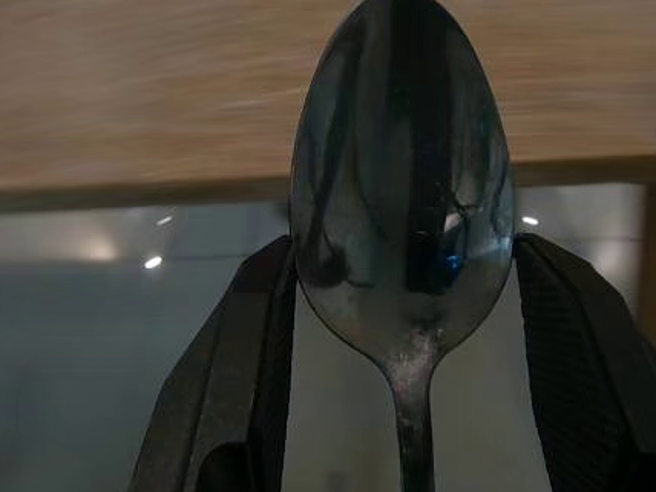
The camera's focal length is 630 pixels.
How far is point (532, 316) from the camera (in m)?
0.099
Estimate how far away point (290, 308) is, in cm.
9.8
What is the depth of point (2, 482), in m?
0.781
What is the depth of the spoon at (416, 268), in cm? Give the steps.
Real size ≈ 3.5 cm
Edge pixels: (298, 268), (509, 268)
Size in pixels = 509 - 298 = 211 px
Depth = focal length × real size / size in pixels = 630 × 3.5 / 211 = 10.5 cm
